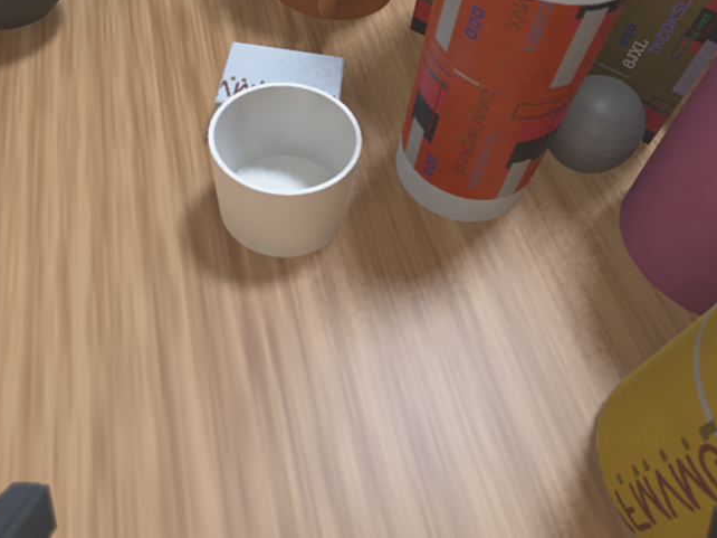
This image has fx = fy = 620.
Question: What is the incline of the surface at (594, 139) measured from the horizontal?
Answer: around 65°

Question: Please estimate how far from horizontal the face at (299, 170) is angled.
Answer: around 0°

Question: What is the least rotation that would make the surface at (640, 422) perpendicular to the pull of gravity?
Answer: around 90°

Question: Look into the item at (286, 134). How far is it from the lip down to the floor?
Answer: around 3.8 cm

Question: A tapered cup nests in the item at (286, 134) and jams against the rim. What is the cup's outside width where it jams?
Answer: around 5.1 cm

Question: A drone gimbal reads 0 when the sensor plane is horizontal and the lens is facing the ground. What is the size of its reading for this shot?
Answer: around 32°

